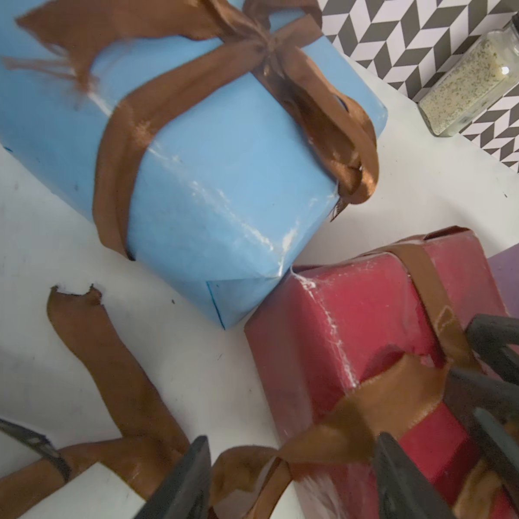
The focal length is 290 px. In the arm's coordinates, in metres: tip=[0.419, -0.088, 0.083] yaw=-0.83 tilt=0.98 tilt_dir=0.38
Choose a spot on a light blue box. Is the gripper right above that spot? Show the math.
Light blue box: at (234, 197)
Going straight down, the gripper lands at: (210, 425)
Offset right in the image ≈ -0.020 m, after correcting for the viewing angle (in raw pixels, the point is right of the landing spot)
Offset up in the image ≈ 0.073 m
Image right, in the arm's axes = (cos(yaw), sin(yaw)) = (cos(-0.83), sin(-0.83)) = (0.675, -0.738)
Image up, in the arm's axes = (-sin(yaw), cos(yaw)) = (0.738, 0.675)
Move = offset right * image right + offset up * image up = -0.020 * (0.675, -0.738) + 0.073 * (0.738, 0.675) = (0.040, 0.064) m
New position = tip + move = (0.419, -0.088) + (0.040, 0.064) = (0.459, -0.024) m
Distance to move = sqrt(0.040^2 + 0.064^2) = 0.075 m
Lined up (within 0.02 m)? 0.075 >= 0.02, so no
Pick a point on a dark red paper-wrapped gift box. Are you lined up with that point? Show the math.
Dark red paper-wrapped gift box: at (341, 319)
Going straight down, the gripper lands at: (210, 425)
Offset right in the image ≈ 0.028 m
Offset up in the image ≈ 0.038 m
Image right, in the arm's axes = (cos(yaw), sin(yaw)) = (cos(-0.83), sin(-0.83)) = (0.675, -0.738)
Image up, in the arm's axes = (-sin(yaw), cos(yaw)) = (0.738, 0.675)
Move = offset right * image right + offset up * image up = 0.028 * (0.675, -0.738) + 0.038 * (0.738, 0.675) = (0.047, 0.005) m
New position = tip + move = (0.419, -0.088) + (0.047, 0.005) = (0.466, -0.083) m
Distance to move = sqrt(0.047^2 + 0.005^2) = 0.047 m
Lined up (within 0.02 m)? 0.047 >= 0.02, so no
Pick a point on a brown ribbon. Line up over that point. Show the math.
Brown ribbon: at (75, 27)
Going straight down, the gripper lands at: (210, 425)
Offset right in the image ≈ -0.078 m
Offset up in the image ≈ 0.112 m
Image right, in the arm's axes = (cos(yaw), sin(yaw)) = (cos(-0.83), sin(-0.83)) = (0.675, -0.738)
Image up, in the arm's axes = (-sin(yaw), cos(yaw)) = (0.738, 0.675)
Move = offset right * image right + offset up * image up = -0.078 * (0.675, -0.738) + 0.112 * (0.738, 0.675) = (0.030, 0.133) m
New position = tip + move = (0.419, -0.088) + (0.030, 0.133) = (0.449, 0.045) m
Distance to move = sqrt(0.030^2 + 0.133^2) = 0.136 m
Lined up already (within 0.02 m)? 0.136 >= 0.02, so no
